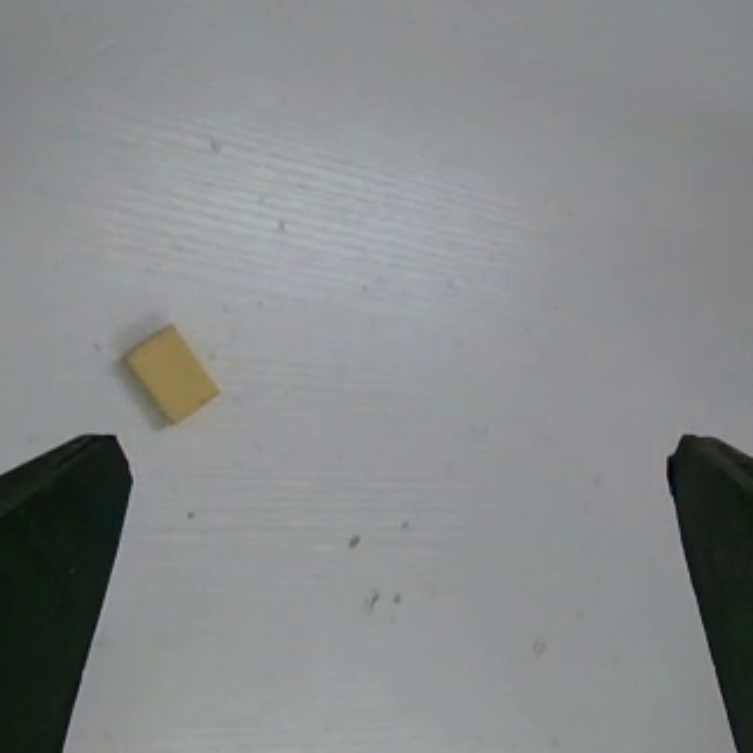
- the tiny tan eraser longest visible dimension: 3 centimeters
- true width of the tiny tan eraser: 2 centimeters
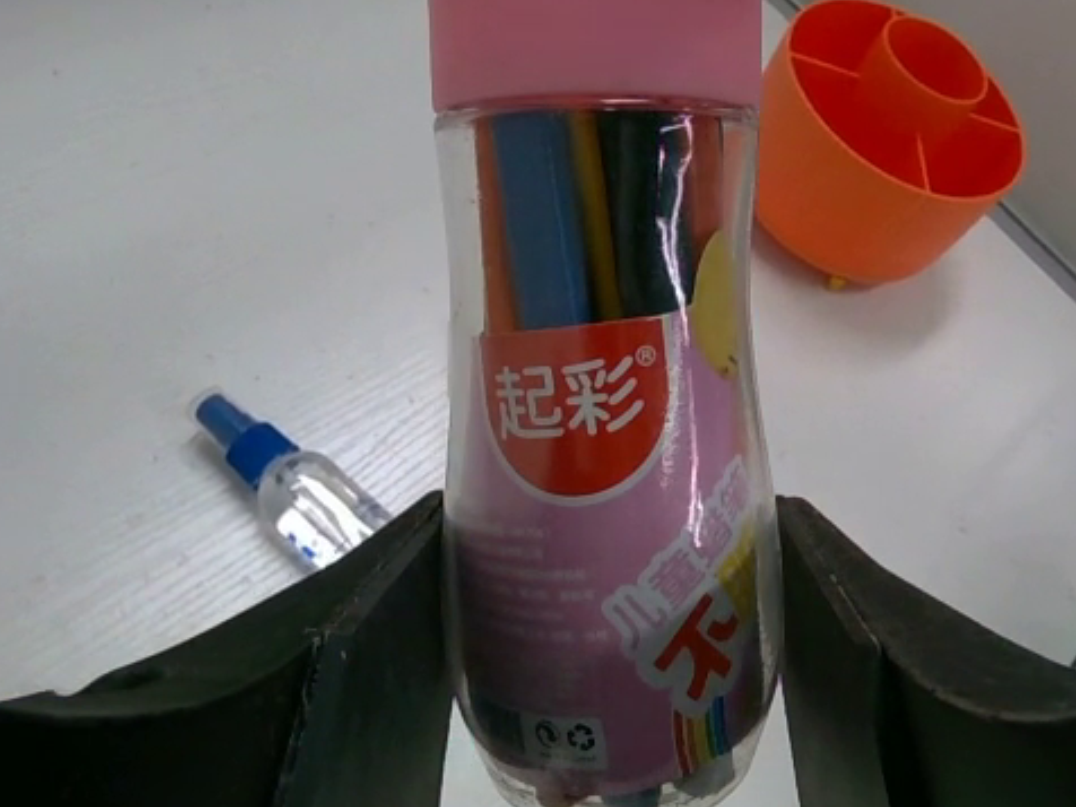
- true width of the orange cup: 14 centimeters
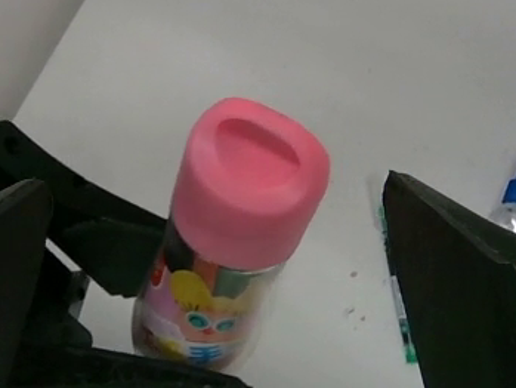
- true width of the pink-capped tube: 4 centimeters
